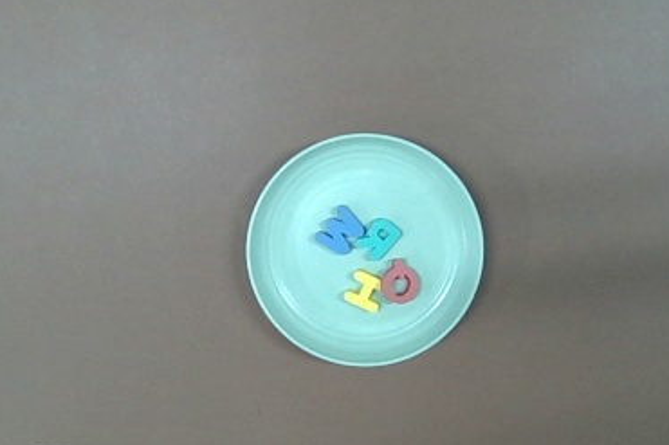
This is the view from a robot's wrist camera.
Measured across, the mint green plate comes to 8 inches.
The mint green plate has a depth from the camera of 24 inches.
